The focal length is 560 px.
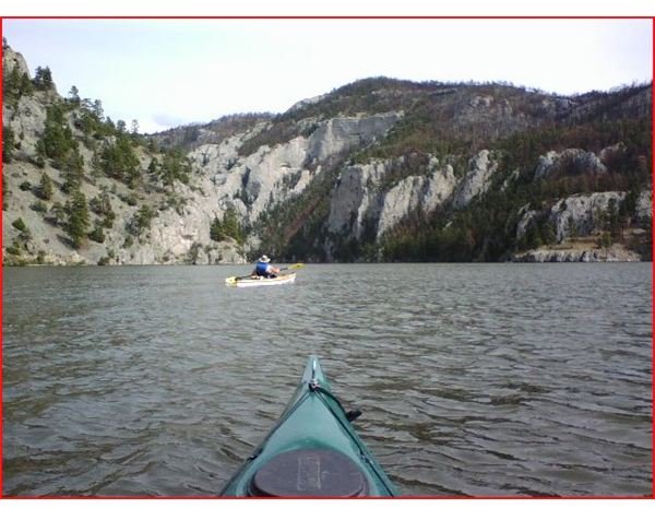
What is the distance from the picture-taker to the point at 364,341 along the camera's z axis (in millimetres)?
16984

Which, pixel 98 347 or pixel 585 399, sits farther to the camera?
pixel 98 347

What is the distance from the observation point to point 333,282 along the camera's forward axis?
5112cm

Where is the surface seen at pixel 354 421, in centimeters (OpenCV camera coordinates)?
(44, 276, 918)

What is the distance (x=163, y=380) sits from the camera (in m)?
12.3

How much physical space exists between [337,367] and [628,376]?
21.0ft

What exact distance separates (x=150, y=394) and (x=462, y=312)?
15379 millimetres

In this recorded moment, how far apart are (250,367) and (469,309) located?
1392 centimetres

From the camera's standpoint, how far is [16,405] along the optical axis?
404 inches

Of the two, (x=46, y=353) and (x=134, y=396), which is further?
(x=46, y=353)

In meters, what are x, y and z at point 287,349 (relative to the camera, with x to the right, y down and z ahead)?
(-1.14, 2.72, 15.93)

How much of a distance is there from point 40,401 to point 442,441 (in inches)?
294

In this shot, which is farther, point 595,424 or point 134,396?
point 134,396

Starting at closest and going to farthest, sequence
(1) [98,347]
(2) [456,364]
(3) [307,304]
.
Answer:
(2) [456,364], (1) [98,347], (3) [307,304]

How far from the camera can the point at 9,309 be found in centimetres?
2442

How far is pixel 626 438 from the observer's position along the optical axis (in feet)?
27.0

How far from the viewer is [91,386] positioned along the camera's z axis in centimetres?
1172

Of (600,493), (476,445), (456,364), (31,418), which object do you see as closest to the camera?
(600,493)

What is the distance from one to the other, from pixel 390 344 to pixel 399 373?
3.67 meters

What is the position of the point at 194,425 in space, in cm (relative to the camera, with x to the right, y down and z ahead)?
(-221, 286, 926)

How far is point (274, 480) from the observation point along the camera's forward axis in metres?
4.70

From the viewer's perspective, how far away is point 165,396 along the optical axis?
11047mm

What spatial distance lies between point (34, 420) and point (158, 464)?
3.26 meters
